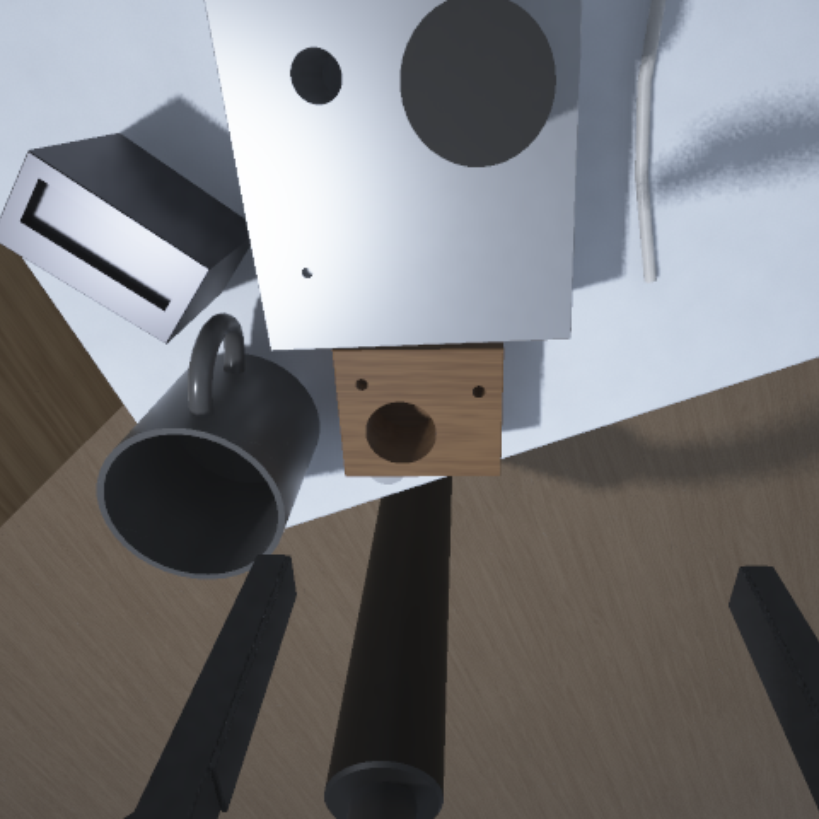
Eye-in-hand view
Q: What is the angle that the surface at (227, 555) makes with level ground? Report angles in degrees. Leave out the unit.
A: 90
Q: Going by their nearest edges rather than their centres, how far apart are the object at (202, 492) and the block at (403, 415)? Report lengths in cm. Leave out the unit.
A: 2
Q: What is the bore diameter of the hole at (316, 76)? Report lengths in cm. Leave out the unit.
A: 2
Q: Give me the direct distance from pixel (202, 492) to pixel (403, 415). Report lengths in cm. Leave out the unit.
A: 12
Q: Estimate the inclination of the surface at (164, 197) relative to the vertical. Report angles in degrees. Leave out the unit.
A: 0
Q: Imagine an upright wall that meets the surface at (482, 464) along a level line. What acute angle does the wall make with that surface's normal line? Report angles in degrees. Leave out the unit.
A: 0
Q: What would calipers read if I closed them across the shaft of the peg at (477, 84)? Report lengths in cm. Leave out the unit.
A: 4
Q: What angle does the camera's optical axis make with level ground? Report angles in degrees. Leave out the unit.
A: 62
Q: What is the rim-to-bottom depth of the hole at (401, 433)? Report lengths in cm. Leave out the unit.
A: 4
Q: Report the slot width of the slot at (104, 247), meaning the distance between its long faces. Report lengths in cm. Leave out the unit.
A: 2
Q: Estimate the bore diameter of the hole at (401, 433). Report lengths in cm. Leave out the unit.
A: 3
